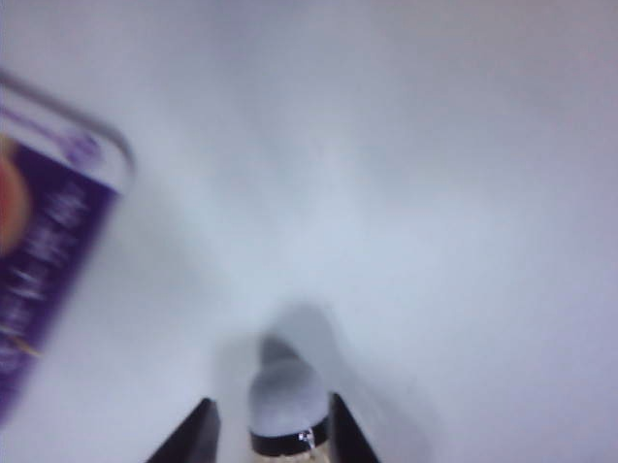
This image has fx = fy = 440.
* **the surface at (217, 368) depth (from camera):** 15.5 centimetres.
* **Euclidean the surface at (584, 188)–the surface at (455, 306):** 5.8 centimetres.
* **the surface at (441, 380) camera range:** 15.8 centimetres.
